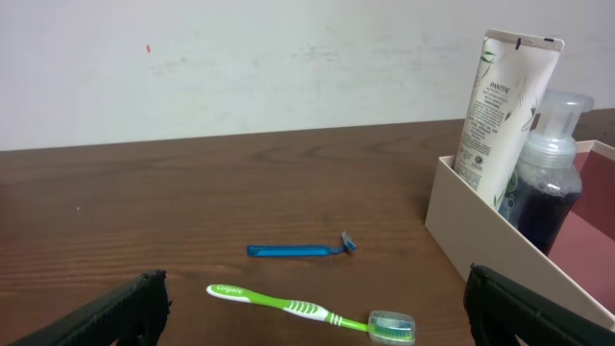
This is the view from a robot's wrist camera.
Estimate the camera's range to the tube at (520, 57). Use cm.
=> 23.5
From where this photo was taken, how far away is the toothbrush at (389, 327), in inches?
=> 9.7
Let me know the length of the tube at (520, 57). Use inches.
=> 5.0
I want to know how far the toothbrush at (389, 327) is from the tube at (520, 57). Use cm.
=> 23.3
